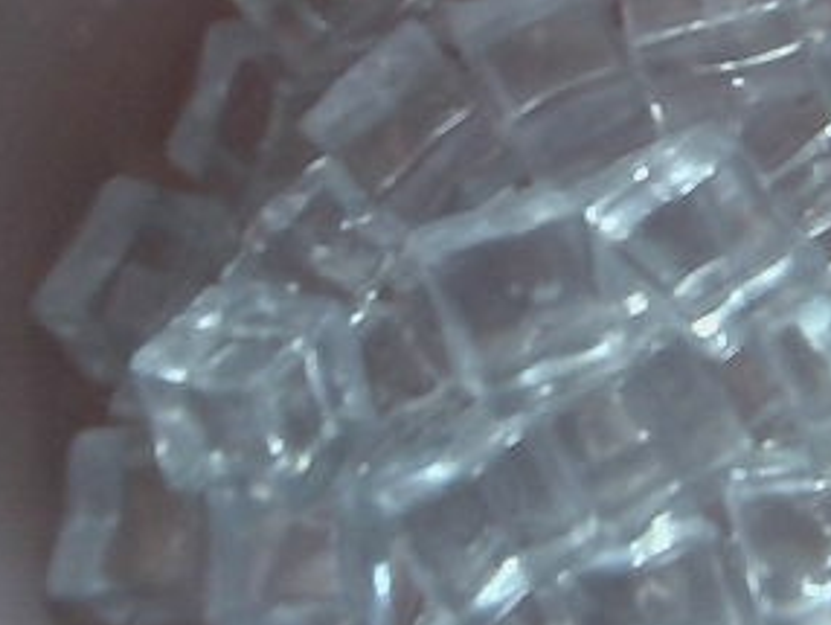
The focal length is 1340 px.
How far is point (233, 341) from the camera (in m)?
0.18
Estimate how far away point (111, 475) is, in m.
0.19
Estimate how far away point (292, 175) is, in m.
0.19
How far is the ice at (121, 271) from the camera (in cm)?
18.3
